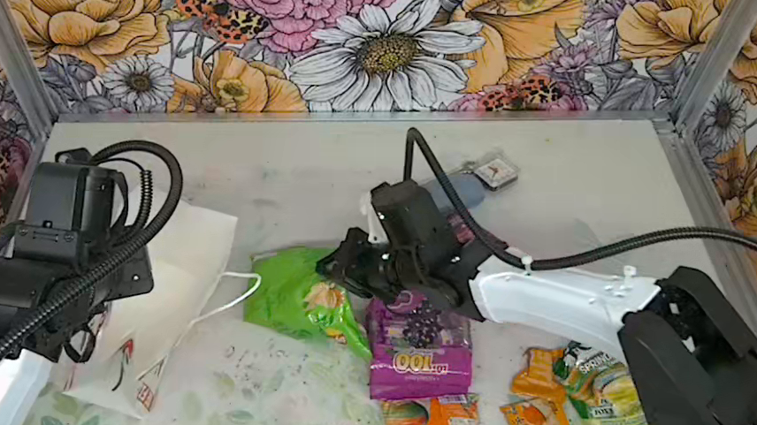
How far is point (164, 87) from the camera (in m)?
1.22
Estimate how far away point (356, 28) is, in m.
1.12
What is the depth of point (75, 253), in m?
0.51
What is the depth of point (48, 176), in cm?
51.0
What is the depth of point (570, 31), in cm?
113.9
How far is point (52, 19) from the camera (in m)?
1.10
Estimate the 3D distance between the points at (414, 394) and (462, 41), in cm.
59.5
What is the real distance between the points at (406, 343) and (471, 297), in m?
0.24
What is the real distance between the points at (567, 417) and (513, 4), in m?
0.63
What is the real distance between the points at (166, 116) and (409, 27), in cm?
48.5
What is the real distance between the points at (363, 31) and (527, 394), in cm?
62.0
